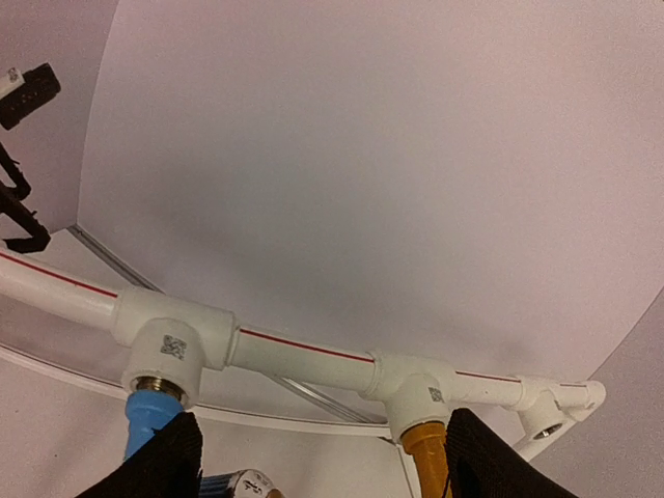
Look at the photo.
### From the point at (608, 72), how far is the mustard-yellow faucet at pixel (425, 446)? In cm, please. Answer in a sentence.
The distance of the point at (608, 72) from the mustard-yellow faucet at pixel (425, 446) is about 53.5 centimetres.

### If I drew a straight line from the point at (460, 115) to the point at (90, 429), how long would it be? In cm, please. Answer in a sentence.
Measured point to point, the point at (460, 115) and the point at (90, 429) are 70.7 centimetres apart.

### I'd like the distance from the camera to the point at (90, 429). In cm, please. Answer in a sentence.
The point at (90, 429) has a depth from the camera of 40.9 centimetres.

### What is the distance between the camera and the mustard-yellow faucet at pixel (425, 446)? In cm, please. Answer in a sentence.
The depth at the mustard-yellow faucet at pixel (425, 446) is 17.9 centimetres.

### nearer the camera? the point at (630, 222) or the point at (608, 72)
Answer in a sentence.
Between the point at (630, 222) and the point at (608, 72), the one that comes first in depth is the point at (608, 72).

